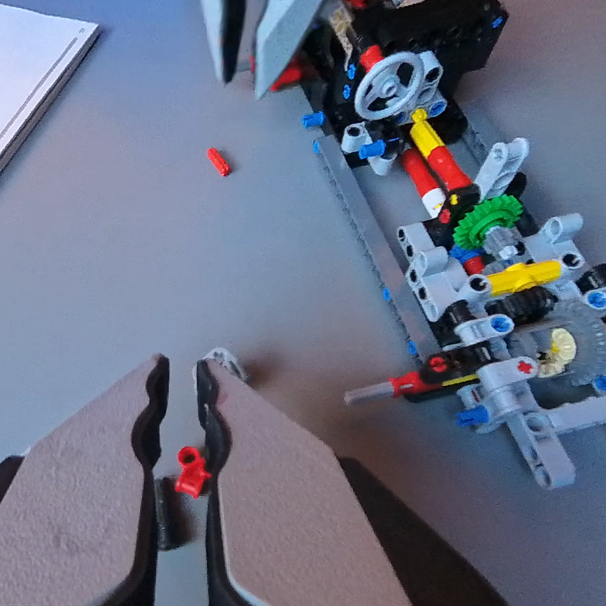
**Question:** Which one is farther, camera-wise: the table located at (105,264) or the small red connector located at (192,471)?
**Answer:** The table, it's more distant.

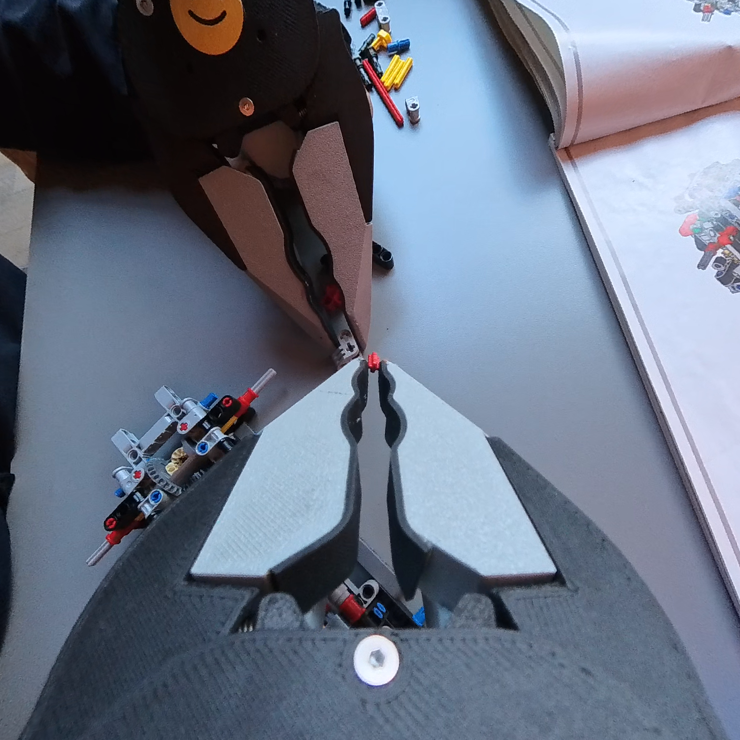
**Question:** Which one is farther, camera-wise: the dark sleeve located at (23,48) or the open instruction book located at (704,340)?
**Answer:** The dark sleeve, it's more distant.

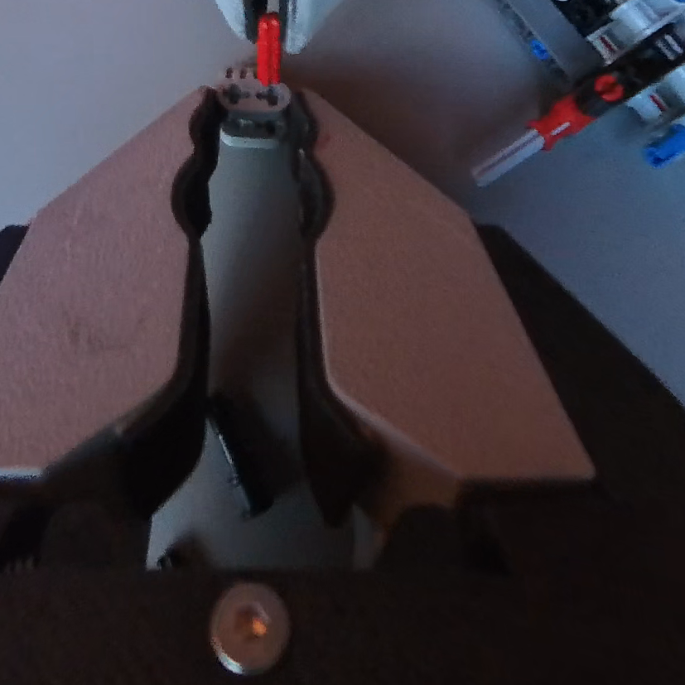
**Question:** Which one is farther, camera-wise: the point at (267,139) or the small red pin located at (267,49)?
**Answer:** The point at (267,139), it's more distant.

